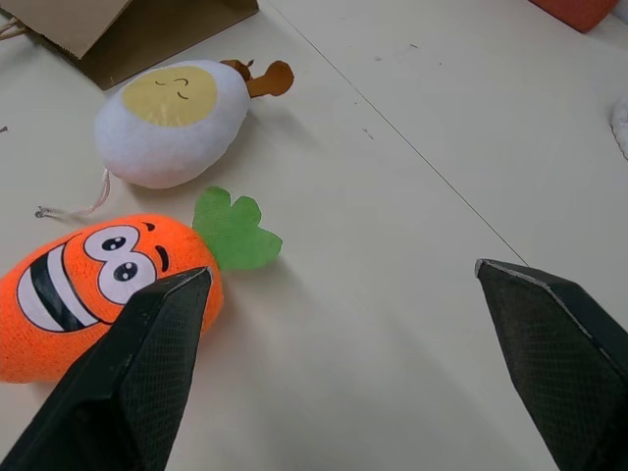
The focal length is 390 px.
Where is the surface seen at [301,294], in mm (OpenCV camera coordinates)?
(-4, 32, 206)

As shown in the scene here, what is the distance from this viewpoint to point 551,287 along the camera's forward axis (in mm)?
72

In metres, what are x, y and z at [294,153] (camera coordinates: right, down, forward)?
(-0.009, -0.054, 0.255)

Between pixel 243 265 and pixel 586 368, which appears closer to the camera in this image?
pixel 586 368

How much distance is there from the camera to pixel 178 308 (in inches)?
3.10

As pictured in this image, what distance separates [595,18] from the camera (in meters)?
0.402

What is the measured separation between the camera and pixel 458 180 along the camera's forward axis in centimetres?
26.6

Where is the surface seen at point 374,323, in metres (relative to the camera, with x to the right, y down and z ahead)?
(0.034, 0.046, 0.203)

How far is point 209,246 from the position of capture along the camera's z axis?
183mm

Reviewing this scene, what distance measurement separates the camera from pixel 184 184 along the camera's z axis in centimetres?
23.4

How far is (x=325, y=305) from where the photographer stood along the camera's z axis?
20.5cm

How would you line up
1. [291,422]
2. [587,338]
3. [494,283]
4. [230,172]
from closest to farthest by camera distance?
1. [587,338]
2. [494,283]
3. [291,422]
4. [230,172]

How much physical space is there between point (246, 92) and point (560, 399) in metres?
0.228

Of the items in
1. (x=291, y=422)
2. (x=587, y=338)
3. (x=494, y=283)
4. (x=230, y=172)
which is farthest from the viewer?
(x=230, y=172)

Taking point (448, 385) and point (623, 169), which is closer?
point (448, 385)

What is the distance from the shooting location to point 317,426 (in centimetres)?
17.3

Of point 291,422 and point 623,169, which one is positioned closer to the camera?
point 291,422

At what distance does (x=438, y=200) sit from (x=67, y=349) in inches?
8.55

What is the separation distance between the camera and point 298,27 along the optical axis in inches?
13.04

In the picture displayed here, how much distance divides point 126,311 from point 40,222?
17.8cm

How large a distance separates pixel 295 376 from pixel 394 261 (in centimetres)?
8.7

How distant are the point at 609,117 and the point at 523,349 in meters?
0.344

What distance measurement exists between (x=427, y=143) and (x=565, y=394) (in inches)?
9.27
